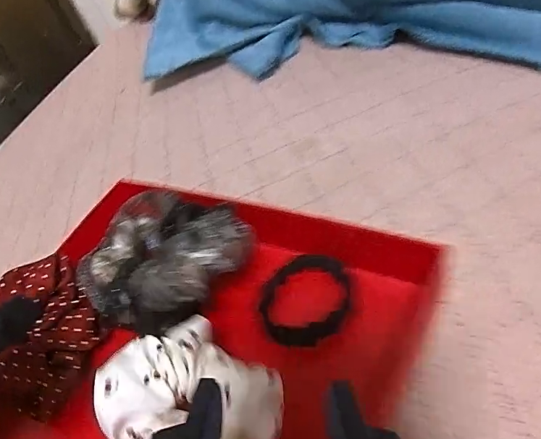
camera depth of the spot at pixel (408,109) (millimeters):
329
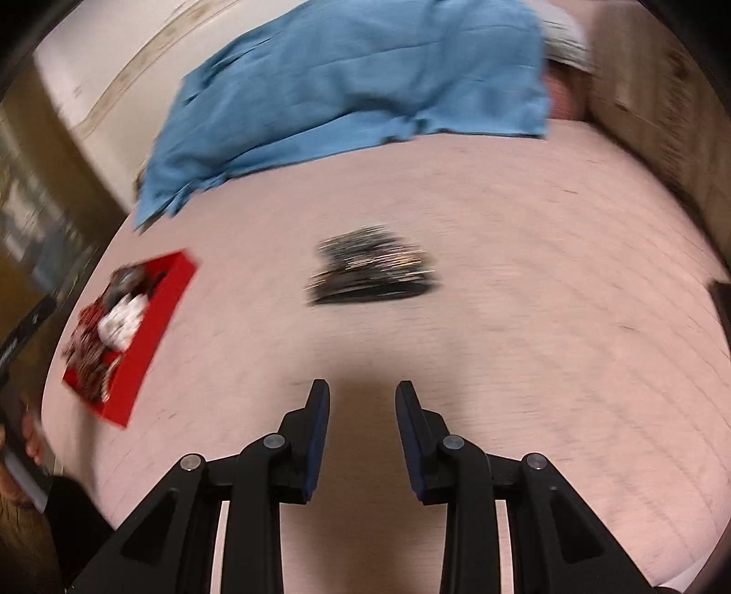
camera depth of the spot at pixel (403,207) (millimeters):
278
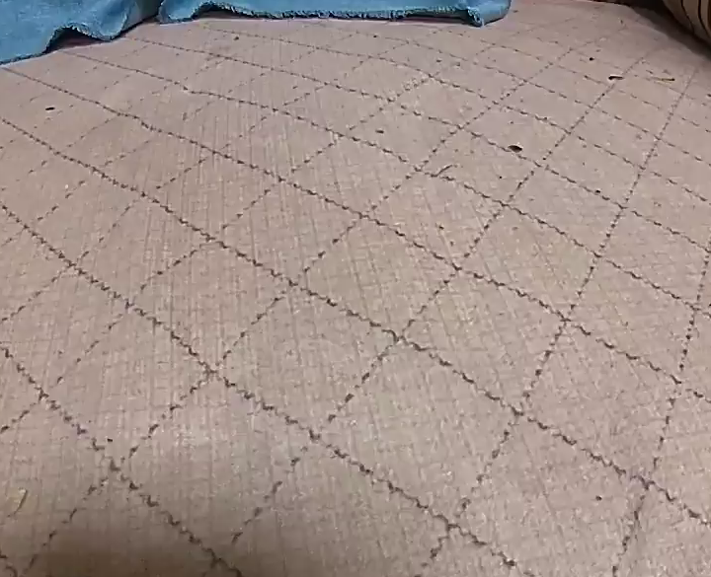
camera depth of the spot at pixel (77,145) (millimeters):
229
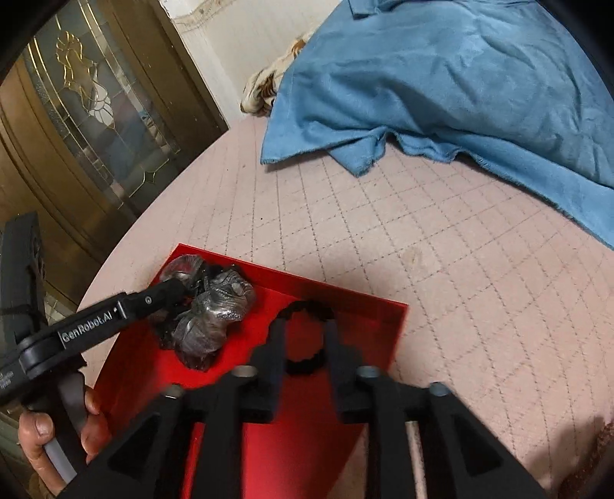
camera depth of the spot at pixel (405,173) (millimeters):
255
